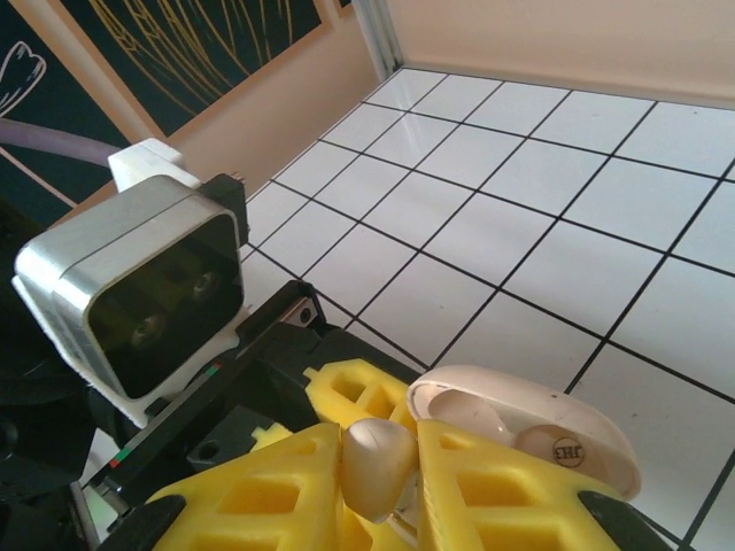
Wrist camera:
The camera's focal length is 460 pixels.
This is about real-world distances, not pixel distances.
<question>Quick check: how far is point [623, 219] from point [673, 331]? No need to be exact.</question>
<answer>Approx. 12 cm.</answer>
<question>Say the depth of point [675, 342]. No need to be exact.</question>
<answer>Approx. 33 cm.</answer>
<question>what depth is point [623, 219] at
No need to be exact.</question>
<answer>Approx. 42 cm.</answer>
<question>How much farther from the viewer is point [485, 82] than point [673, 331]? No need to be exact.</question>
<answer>Approx. 30 cm.</answer>
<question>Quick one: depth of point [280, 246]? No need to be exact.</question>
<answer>Approx. 57 cm.</answer>
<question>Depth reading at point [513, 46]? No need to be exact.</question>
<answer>Approx. 63 cm.</answer>
